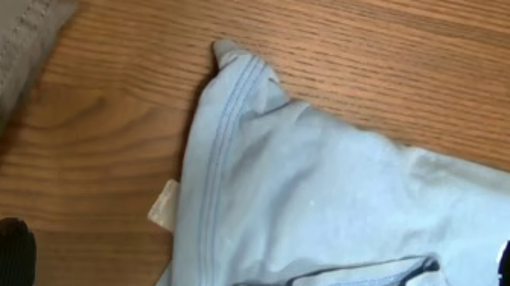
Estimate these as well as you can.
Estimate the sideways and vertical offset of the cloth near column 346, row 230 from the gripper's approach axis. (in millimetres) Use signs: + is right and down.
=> [+45, +141]
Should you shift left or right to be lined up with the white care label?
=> left
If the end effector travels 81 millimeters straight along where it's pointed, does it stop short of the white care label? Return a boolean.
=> True
